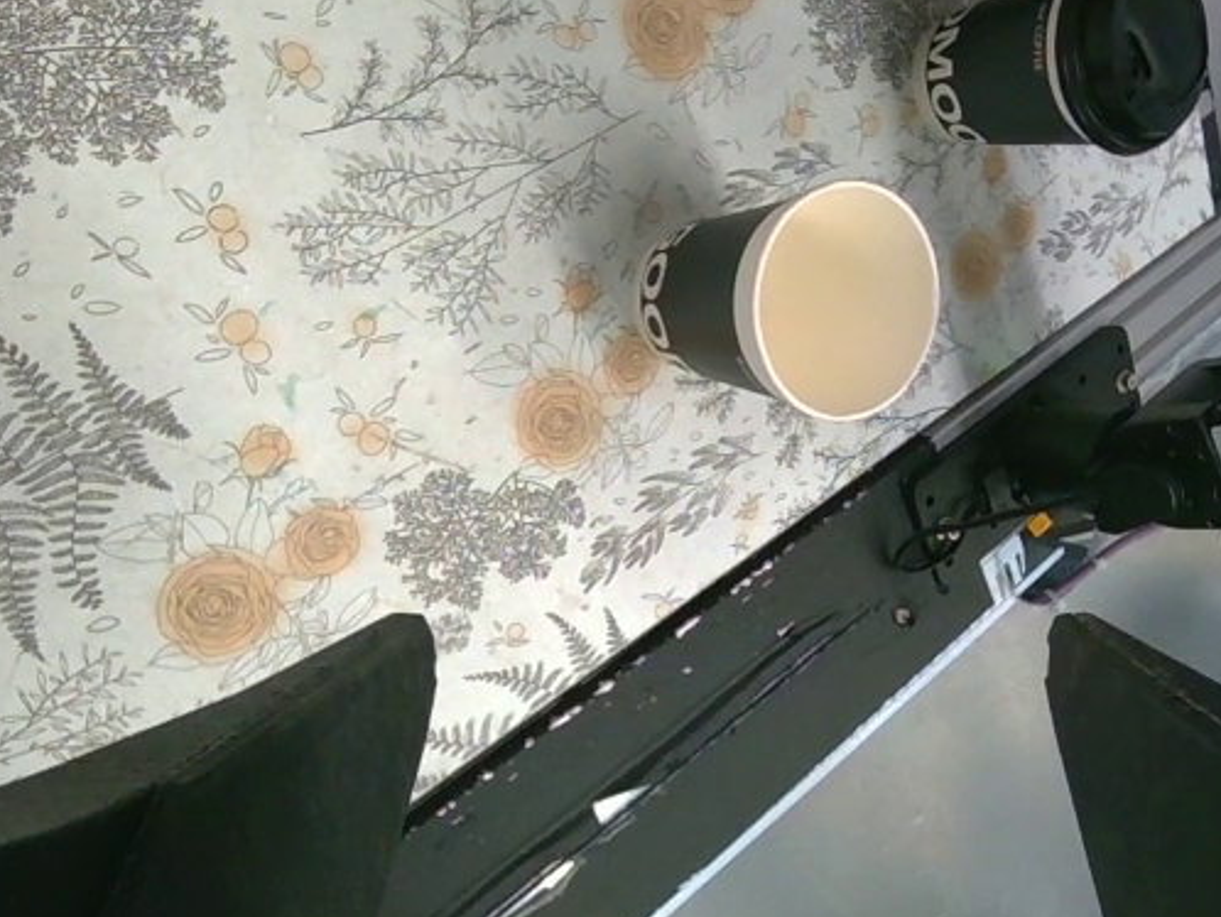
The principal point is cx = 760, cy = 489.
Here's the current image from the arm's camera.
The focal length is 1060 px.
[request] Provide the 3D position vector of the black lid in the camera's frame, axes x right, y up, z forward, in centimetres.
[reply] (15.9, 18.3, 44.6)
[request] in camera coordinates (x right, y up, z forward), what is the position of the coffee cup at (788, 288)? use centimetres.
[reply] (1.0, 7.2, 37.9)
